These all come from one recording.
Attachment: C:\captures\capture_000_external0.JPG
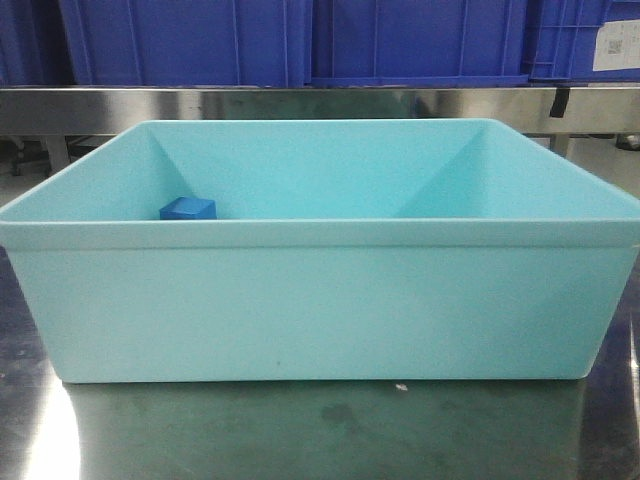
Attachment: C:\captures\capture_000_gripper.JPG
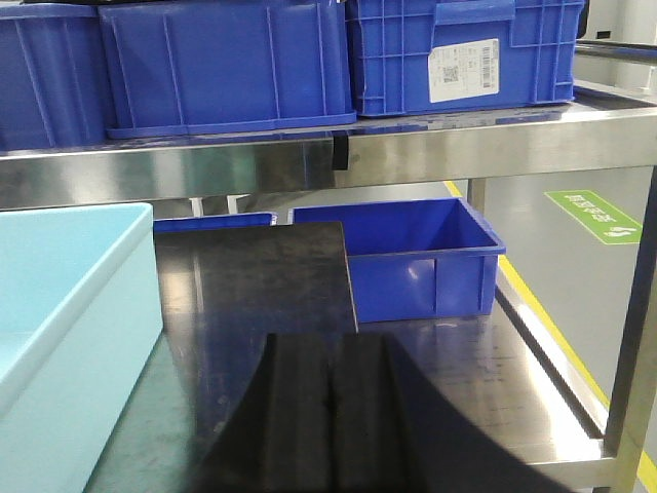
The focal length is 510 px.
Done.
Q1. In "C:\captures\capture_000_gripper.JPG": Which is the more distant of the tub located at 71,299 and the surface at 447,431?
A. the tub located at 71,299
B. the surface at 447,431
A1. A. the tub located at 71,299

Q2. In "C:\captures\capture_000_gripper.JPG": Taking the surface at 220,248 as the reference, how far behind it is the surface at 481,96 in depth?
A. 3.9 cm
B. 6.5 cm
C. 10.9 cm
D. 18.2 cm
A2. D. 18.2 cm

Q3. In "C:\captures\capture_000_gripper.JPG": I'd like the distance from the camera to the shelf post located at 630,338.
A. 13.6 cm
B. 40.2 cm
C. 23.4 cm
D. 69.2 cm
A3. D. 69.2 cm

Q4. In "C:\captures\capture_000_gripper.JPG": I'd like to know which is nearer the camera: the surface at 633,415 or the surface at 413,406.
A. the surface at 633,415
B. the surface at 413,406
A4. B. the surface at 413,406

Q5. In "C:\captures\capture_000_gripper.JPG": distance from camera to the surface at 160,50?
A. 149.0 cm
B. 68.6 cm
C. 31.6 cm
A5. B. 68.6 cm

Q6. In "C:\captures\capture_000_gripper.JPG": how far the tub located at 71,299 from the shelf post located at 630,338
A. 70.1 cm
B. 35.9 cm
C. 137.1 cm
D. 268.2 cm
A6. A. 70.1 cm

